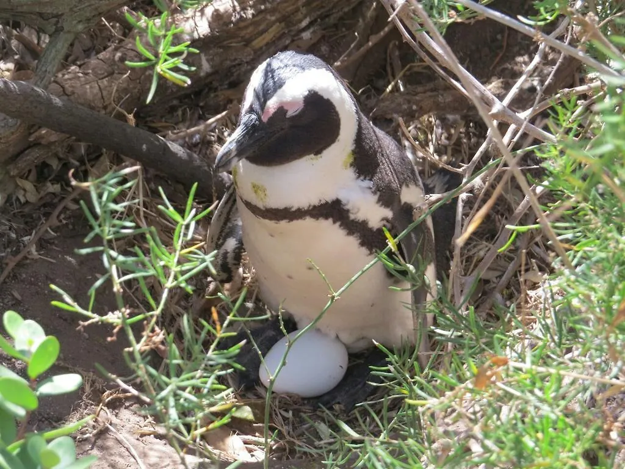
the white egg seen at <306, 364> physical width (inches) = 2.2
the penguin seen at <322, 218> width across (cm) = 16.6
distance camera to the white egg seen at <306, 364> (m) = 0.897
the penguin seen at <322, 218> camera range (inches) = 32.5
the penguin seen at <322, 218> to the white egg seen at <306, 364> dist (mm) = 140
